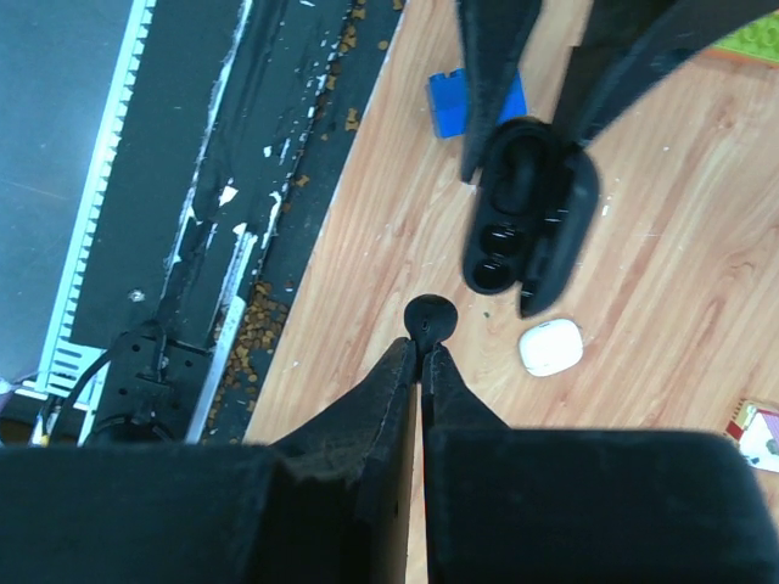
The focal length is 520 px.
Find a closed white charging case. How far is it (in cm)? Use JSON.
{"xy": [550, 347], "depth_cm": 44.6}
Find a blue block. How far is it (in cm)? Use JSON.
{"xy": [449, 107], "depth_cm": 36.4}
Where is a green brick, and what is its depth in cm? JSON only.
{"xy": [765, 37], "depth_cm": 38.8}
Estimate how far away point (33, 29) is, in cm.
33.5
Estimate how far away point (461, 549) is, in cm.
3.0
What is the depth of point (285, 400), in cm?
44.6
